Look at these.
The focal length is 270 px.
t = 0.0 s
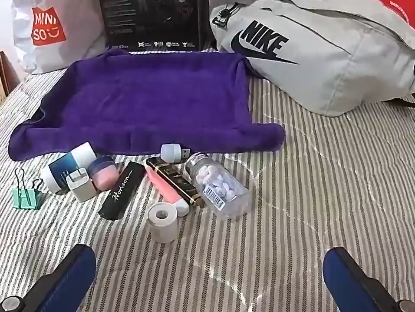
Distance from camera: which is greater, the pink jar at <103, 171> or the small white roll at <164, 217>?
the pink jar
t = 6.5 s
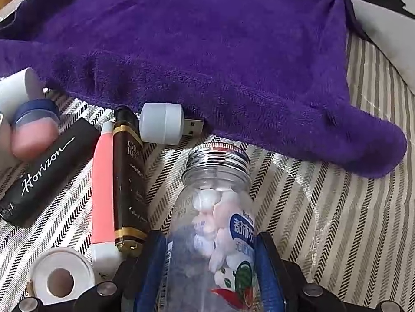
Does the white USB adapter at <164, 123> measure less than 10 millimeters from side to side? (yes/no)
no
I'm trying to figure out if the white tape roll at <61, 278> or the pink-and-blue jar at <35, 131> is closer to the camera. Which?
the white tape roll
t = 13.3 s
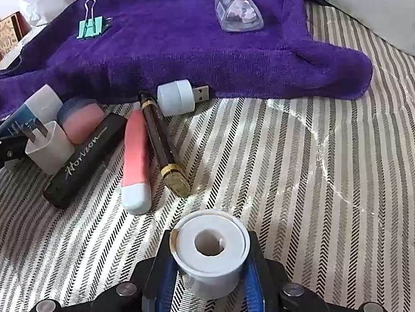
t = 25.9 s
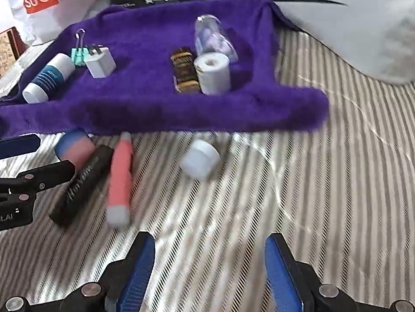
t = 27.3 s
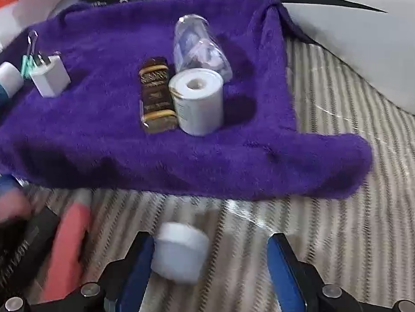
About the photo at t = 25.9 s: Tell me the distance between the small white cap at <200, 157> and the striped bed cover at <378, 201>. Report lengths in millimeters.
roughly 134 millimeters
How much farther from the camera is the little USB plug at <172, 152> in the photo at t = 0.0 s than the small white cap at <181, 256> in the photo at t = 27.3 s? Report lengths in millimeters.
208 millimeters
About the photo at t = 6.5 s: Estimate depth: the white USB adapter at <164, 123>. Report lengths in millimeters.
roughly 138 millimeters
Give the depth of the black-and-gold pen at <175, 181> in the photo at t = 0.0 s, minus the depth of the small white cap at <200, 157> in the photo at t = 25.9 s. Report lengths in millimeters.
105 millimeters
